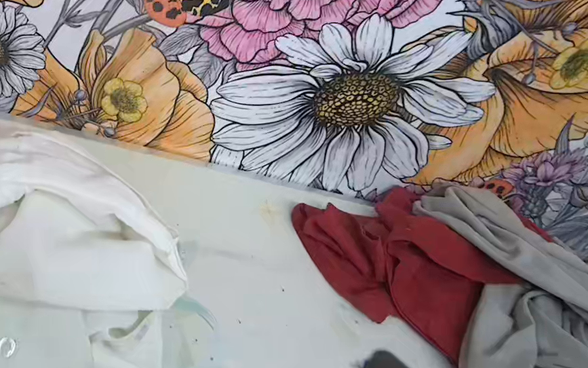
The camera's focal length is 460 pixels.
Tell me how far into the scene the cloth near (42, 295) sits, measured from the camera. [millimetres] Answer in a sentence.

The cloth near (42, 295) appears at a camera distance of 254 millimetres.

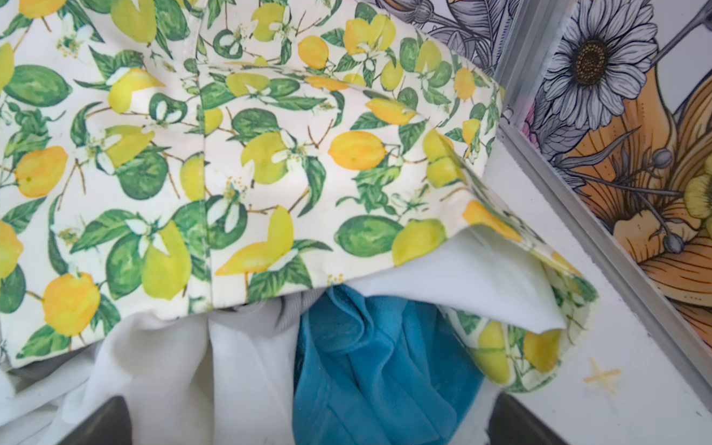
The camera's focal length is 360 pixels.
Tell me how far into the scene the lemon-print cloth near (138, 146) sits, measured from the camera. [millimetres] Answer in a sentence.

The lemon-print cloth near (138, 146) appears at a camera distance of 131 millimetres.

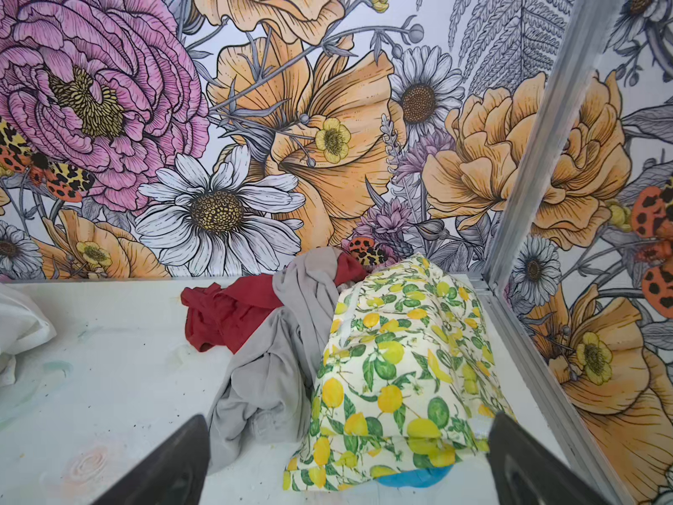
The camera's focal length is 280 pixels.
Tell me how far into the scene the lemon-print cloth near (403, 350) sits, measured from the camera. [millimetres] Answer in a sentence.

The lemon-print cloth near (403, 350) appears at a camera distance of 259 millimetres.

